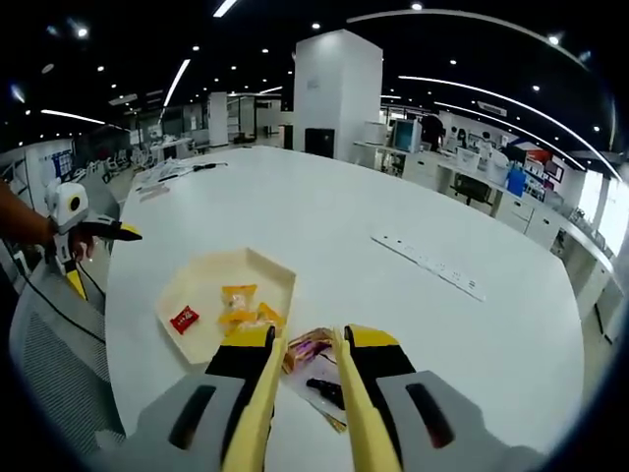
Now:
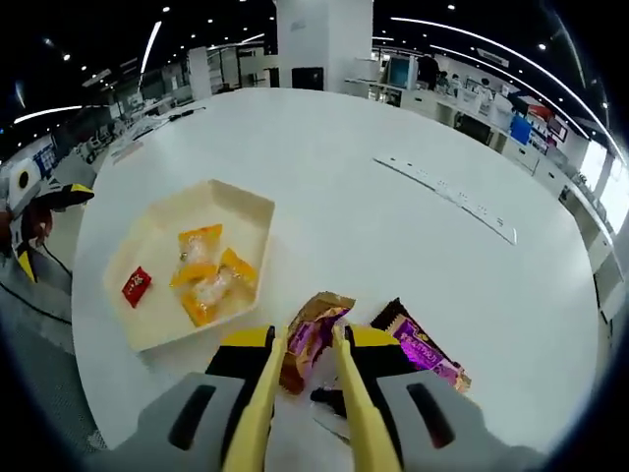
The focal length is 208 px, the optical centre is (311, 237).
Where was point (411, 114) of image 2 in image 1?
[411, 185]
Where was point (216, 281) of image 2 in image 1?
[255, 324]
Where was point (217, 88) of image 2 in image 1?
[233, 137]
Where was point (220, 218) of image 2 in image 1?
[254, 279]
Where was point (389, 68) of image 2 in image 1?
[395, 131]
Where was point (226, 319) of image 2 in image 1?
hidden
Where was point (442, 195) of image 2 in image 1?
[423, 266]
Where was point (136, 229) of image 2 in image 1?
[182, 275]
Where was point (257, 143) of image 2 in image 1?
[277, 214]
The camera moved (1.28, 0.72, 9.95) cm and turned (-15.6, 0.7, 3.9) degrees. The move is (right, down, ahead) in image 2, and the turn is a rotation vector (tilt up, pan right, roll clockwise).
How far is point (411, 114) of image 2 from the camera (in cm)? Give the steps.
Same point in image 1: (411, 185)
Lens distortion: too large to triangulate
Estimated depth ≈ 67.8 cm
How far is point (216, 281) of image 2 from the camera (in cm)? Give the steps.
Same point in image 1: (255, 324)
Lens distortion: too large to triangulate
Estimated depth ≈ 15.6 cm
